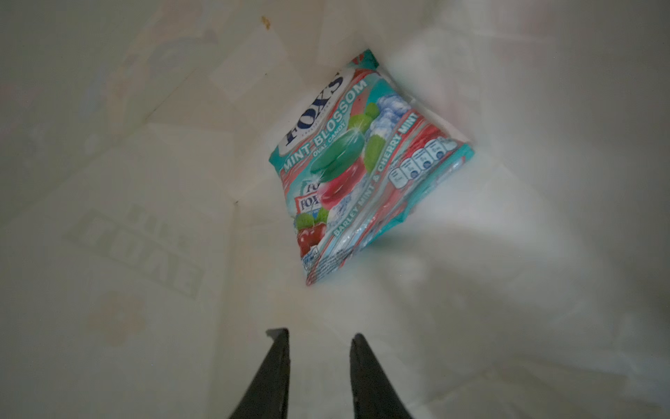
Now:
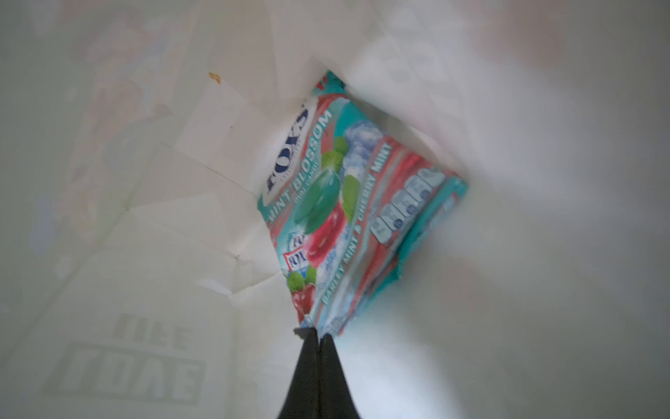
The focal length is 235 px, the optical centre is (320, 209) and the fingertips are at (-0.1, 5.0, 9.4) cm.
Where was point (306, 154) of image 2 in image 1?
[333, 116]
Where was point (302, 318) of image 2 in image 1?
[307, 250]
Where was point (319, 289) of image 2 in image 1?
[330, 226]
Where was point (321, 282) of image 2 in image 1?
[332, 221]
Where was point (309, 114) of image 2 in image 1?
[344, 81]
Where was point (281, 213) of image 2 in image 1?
[298, 163]
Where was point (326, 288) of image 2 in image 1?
[338, 225]
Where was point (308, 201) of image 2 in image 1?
[328, 155]
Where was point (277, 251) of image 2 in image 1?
[288, 196]
